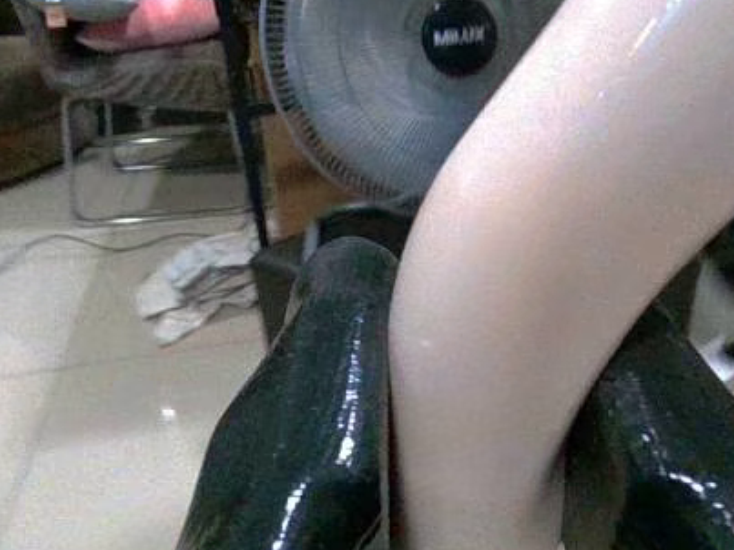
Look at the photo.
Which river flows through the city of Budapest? The Danube flows through the city of Budapest.
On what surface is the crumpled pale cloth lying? The crumpled pale cloth is lying on the tiled floor.
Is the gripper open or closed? At least partly open, with its fingers apart.
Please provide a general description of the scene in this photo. The photo shows an indoor space with a glossy, pale tiled floor, where a smooth, pale pinkish, curved object stands between two shiny dark gripper fingers. Behind it is a round fan with a dark centre. To the left are a metal-framed chair holding a pink item, a crumpled cloth and a thin cable.
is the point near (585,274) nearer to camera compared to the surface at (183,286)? yep
